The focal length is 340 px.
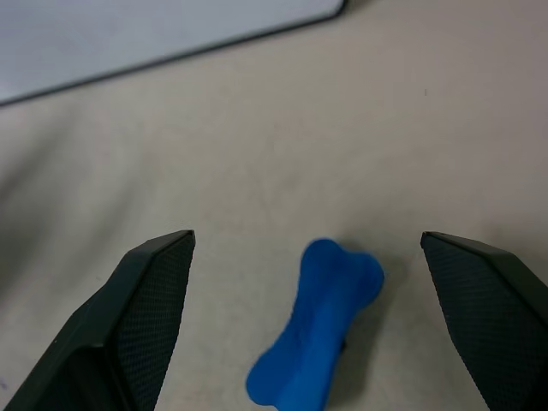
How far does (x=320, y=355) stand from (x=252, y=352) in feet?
0.139

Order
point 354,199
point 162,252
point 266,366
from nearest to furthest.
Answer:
1. point 162,252
2. point 266,366
3. point 354,199

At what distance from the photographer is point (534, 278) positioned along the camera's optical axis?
68 mm

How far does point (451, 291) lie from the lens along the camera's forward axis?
8.6 centimetres

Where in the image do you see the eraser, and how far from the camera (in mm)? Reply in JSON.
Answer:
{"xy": [314, 331], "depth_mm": 124}

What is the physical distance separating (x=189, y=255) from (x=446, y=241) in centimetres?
7.2

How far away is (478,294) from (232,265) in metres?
0.117

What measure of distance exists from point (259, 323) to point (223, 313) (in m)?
0.019

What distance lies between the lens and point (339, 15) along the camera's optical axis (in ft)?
0.636

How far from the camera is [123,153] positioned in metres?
0.221

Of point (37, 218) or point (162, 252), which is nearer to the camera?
point (162, 252)

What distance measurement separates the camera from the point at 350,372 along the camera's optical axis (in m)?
0.130

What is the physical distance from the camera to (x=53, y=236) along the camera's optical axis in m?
0.217

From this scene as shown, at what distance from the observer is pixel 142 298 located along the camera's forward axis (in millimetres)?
66

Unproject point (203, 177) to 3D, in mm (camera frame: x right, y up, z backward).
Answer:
(-38, 16, -196)

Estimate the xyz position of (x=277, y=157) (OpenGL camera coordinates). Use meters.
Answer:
(0.004, 0.026, -0.184)

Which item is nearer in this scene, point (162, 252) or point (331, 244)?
point (162, 252)

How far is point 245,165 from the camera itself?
0.623 feet
